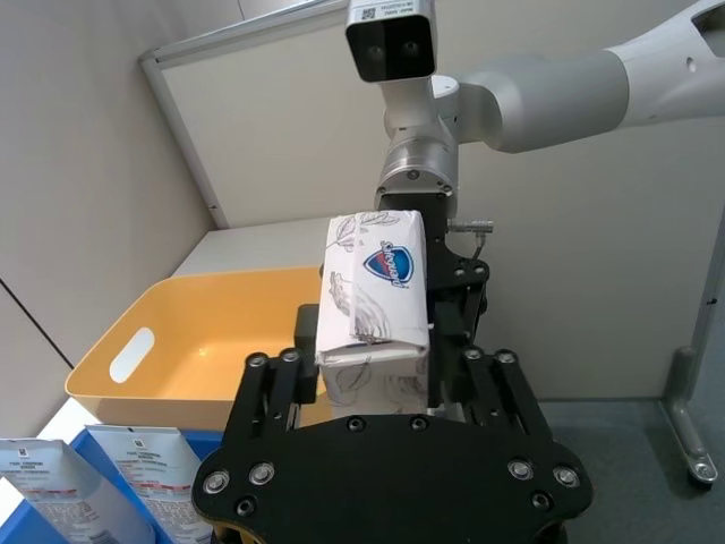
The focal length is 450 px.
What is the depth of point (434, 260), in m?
0.234
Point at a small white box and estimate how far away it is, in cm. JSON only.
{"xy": [374, 317], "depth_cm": 15.7}
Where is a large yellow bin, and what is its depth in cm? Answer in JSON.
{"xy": [187, 334], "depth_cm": 55.6}
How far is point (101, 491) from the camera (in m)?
0.324
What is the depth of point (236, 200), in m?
0.873
